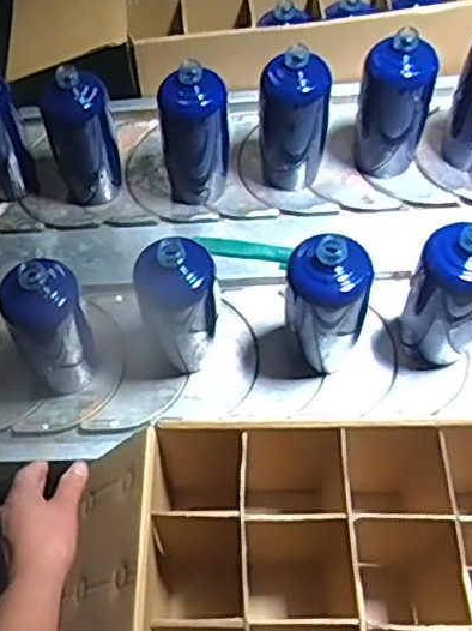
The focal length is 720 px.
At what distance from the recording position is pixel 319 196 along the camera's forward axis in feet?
3.055

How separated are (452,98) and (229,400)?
1.649ft

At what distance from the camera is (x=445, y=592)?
83.5 centimetres

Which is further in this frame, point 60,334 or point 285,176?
point 285,176

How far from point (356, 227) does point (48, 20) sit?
49.8cm

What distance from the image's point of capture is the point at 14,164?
90.4 centimetres

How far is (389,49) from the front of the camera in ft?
2.709

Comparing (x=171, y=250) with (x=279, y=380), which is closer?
(x=171, y=250)

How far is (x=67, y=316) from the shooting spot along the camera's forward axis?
2.328 feet

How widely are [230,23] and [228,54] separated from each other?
0.188 ft

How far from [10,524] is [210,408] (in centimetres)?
28.5

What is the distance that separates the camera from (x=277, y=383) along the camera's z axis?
2.638ft

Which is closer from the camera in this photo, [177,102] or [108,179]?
[177,102]

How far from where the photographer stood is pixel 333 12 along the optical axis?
994 millimetres

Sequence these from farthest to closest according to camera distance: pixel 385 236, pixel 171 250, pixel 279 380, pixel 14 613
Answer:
1. pixel 385 236
2. pixel 279 380
3. pixel 171 250
4. pixel 14 613

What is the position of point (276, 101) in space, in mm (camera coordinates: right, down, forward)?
(44, -251, 863)

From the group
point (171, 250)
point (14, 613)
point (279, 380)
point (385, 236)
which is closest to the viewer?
point (14, 613)

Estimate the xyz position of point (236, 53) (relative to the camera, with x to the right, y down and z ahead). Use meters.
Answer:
(-0.002, -0.349, 0.974)

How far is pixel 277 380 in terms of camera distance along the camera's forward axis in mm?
804

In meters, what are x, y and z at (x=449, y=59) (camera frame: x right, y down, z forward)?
(0.280, -0.341, 1.008)

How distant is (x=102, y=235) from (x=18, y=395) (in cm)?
22.9

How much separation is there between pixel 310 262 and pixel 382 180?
0.316 m

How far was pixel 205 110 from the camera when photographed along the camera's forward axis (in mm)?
828
